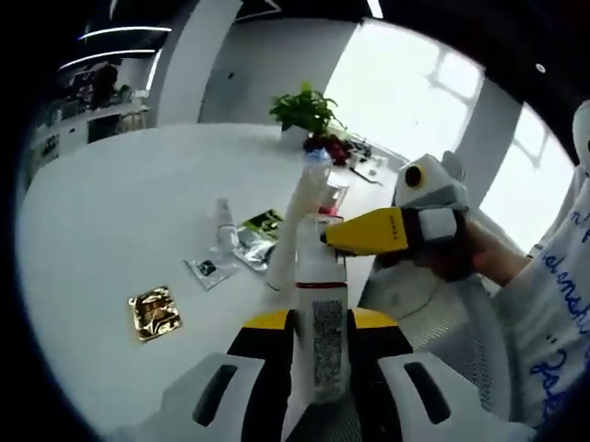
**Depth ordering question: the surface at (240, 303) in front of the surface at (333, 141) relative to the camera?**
yes

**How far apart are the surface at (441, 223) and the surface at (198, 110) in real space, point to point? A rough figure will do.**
approximately 3114 millimetres

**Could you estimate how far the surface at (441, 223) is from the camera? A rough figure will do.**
approximately 116 millimetres

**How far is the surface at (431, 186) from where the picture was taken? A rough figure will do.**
approximately 166 millimetres

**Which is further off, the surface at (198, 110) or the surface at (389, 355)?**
the surface at (198, 110)

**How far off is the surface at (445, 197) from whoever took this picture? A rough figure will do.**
approximately 156 millimetres

